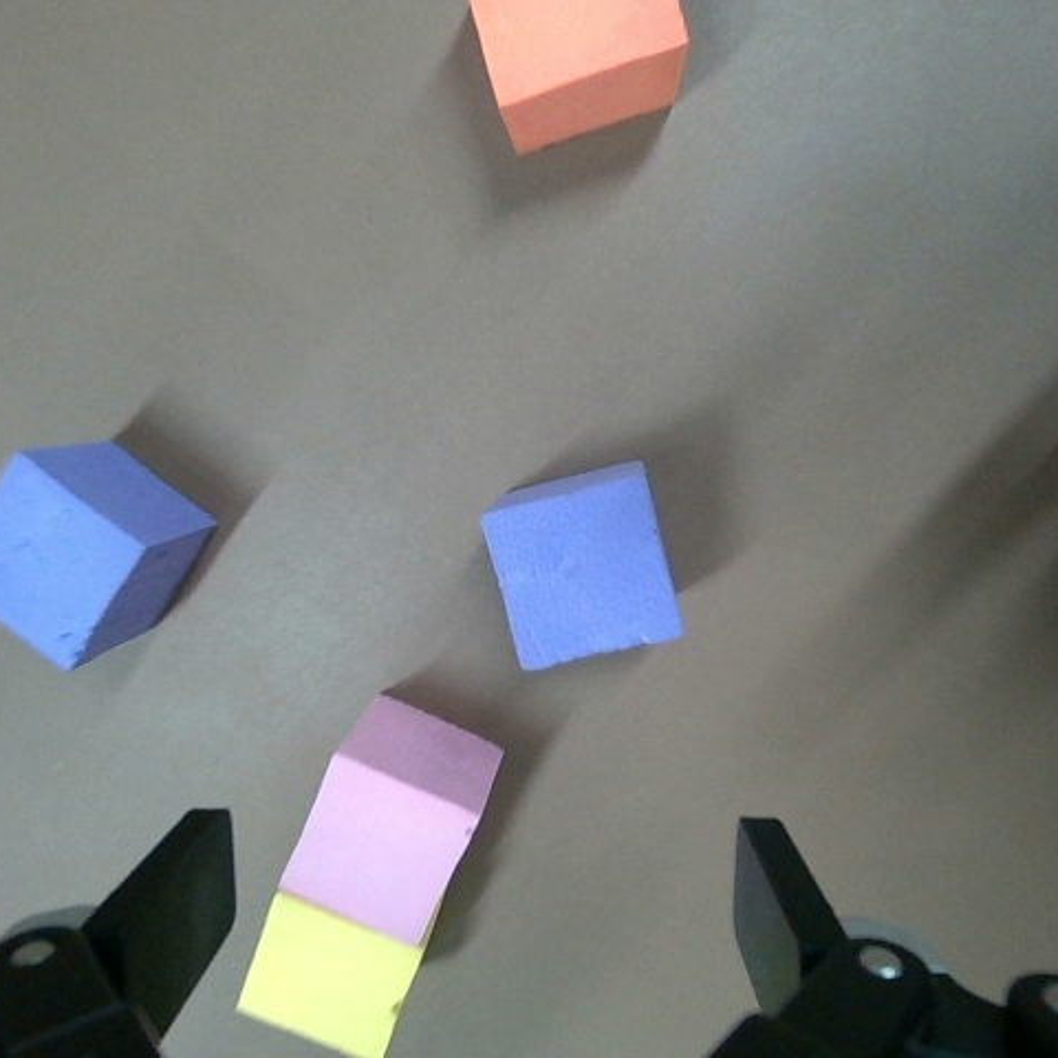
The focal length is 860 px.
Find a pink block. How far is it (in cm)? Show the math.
Location: (404, 794)
Edges: (349, 915), (437, 718)
Size in pixels = √((437 - 349)² + (915 - 718)²) = 216 px
Real size ≈ 8.3 cm
Depth = focal length · real size / size in pixels = 860 · 8.3 / 216 = 33.0 cm
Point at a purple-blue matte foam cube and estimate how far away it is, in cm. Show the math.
Location: (80, 549)
Edges: (14, 633), (140, 464)
Size in pixels = √((140 - 14)² + (633 - 464)²) = 211 px
Real size ≈ 8.3 cm
Depth = focal length · real size / size in pixels = 860 · 8.3 / 211 = 33.8 cm
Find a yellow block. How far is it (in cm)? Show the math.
Location: (329, 979)
Edges: (256, 953), (400, 1003)
Size in pixels = √((400 - 256)² + (1003 - 953)²) = 152 px
Real size ≈ 6.0 cm
Depth = focal length · real size / size in pixels = 860 · 6.0 / 152 = 33.9 cm
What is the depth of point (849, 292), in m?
0.325
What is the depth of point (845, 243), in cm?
32.2
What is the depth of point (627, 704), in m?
0.364
